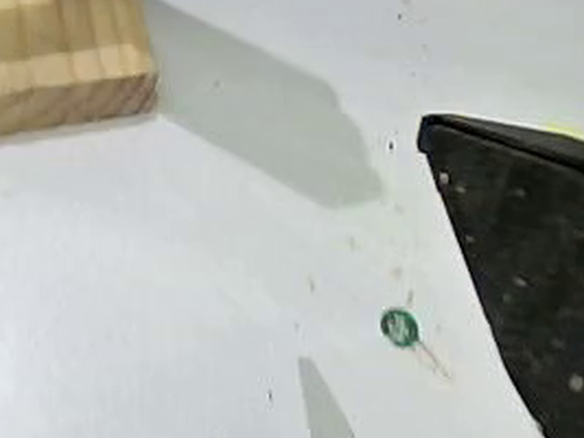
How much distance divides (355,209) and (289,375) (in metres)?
0.053

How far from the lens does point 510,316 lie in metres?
0.089

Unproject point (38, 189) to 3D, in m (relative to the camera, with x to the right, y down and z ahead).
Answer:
(-0.071, -0.007, 0.178)

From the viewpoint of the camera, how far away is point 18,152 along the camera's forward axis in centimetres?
18.0

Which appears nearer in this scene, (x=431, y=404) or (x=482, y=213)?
(x=482, y=213)

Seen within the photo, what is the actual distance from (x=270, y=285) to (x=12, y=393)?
72 millimetres

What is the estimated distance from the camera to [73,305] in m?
0.169

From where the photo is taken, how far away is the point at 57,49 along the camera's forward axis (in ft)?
0.550

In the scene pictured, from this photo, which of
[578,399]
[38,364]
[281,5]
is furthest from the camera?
[281,5]

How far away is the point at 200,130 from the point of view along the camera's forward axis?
19.9 cm

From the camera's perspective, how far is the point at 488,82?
0.779 feet

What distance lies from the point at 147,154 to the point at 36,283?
50 mm

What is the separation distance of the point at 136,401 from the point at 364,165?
97 millimetres

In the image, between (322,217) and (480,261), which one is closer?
(480,261)

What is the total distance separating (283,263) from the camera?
19.1 centimetres

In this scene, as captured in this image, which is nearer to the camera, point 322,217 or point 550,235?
point 550,235

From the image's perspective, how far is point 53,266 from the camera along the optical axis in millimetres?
171

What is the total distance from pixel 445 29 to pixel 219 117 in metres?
0.091

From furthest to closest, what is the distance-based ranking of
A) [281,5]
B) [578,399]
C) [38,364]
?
1. [281,5]
2. [38,364]
3. [578,399]

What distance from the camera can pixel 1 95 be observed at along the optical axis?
15.9cm

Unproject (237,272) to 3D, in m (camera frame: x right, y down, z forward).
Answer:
(-0.015, 0.015, 0.186)

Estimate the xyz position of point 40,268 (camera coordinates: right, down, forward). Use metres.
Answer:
(-0.066, 0.014, 0.170)

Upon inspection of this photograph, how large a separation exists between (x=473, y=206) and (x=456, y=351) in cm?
10.9
